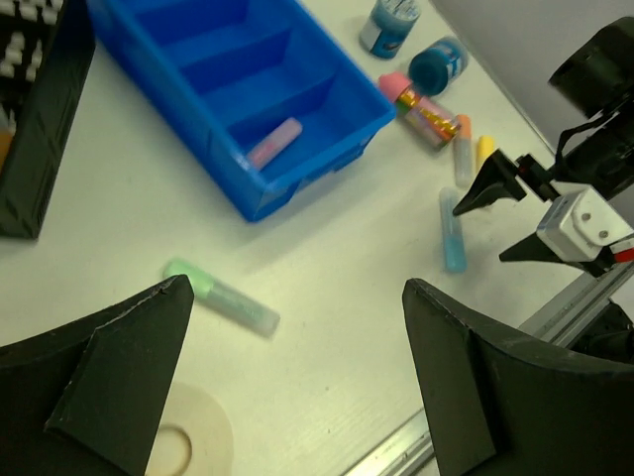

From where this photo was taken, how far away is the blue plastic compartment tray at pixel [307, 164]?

0.365 m

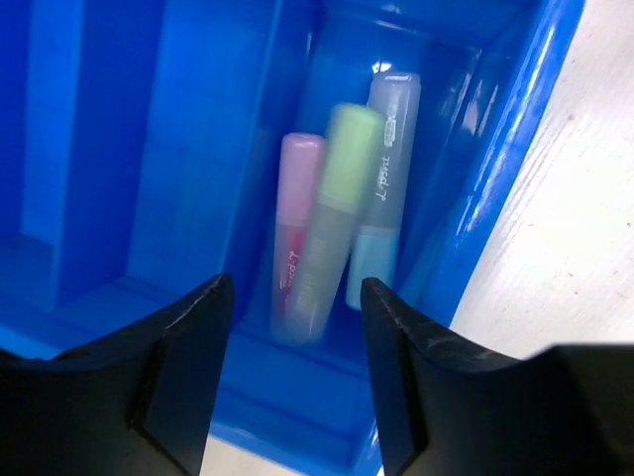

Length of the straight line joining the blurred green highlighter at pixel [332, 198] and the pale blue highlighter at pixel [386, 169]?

0.029 m

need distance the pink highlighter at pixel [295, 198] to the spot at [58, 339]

0.130 m

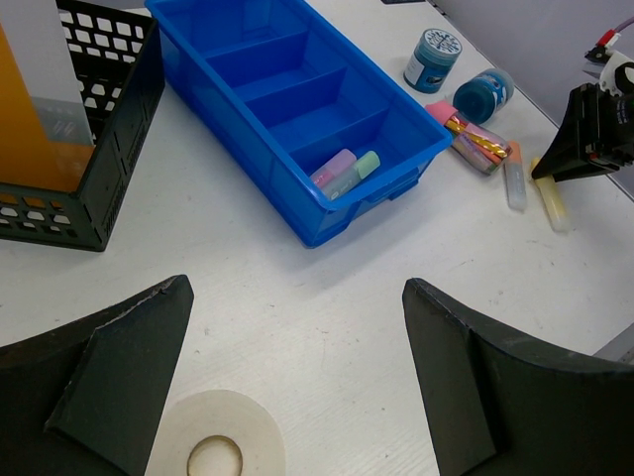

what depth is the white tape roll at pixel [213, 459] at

0.302 m

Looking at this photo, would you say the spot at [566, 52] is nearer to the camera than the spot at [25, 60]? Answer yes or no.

no

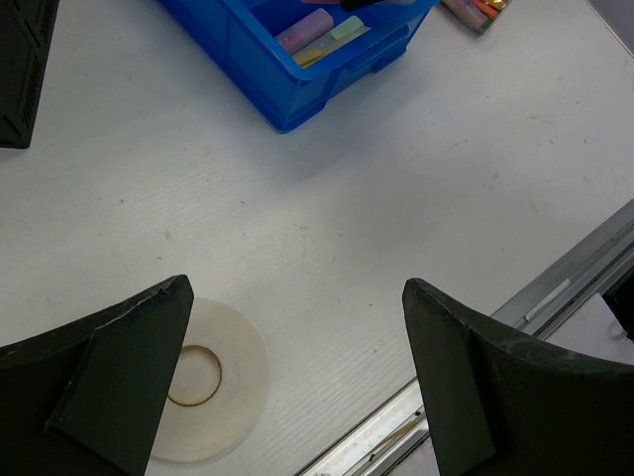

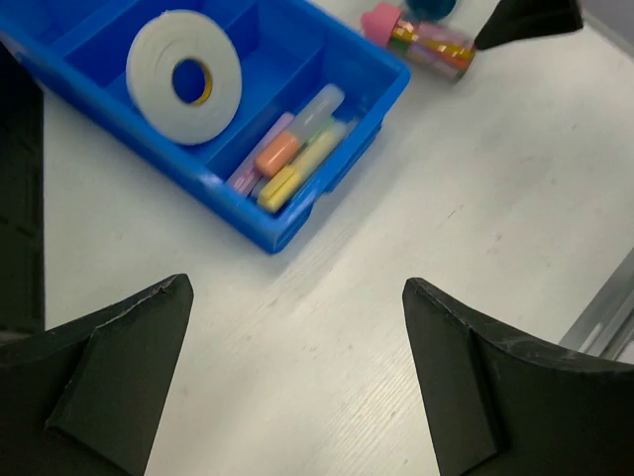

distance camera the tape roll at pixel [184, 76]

0.351 m

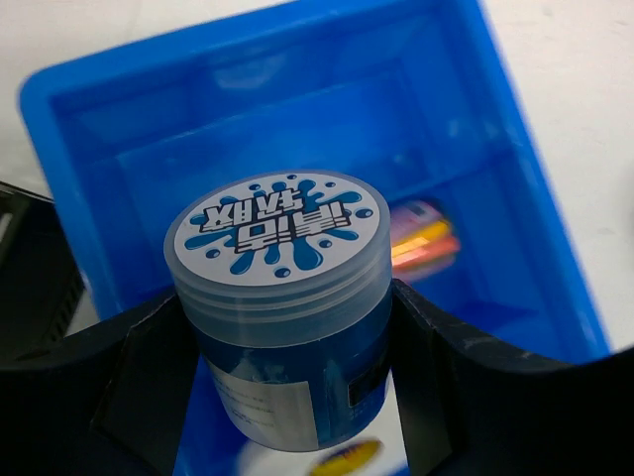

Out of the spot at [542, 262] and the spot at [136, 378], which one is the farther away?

the spot at [542, 262]

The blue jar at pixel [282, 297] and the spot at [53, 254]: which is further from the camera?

the spot at [53, 254]

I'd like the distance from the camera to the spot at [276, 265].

0.091 m

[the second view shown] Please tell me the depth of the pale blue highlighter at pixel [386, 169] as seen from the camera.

0.179 m

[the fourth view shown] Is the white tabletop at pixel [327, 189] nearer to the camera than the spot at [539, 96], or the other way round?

the white tabletop at pixel [327, 189]

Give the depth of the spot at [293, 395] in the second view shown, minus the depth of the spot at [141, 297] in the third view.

0.072 m

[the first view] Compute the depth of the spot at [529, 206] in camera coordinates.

0.561 m

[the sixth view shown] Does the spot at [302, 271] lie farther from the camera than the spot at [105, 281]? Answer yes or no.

no

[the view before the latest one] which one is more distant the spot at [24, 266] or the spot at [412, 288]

the spot at [24, 266]

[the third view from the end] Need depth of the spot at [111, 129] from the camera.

0.321 m

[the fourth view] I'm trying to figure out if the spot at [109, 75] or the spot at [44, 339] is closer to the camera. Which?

the spot at [44, 339]

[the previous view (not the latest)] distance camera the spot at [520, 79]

0.462 m

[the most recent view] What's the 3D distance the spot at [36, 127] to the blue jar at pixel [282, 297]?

0.130 m

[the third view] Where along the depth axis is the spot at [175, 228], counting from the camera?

0.400 m

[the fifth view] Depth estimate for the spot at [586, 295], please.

0.383 m

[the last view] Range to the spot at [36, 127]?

0.148 m

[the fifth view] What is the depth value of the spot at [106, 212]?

0.361 m

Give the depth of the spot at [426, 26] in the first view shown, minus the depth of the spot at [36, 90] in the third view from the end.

0.349 m

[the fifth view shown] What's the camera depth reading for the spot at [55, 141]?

0.378 m

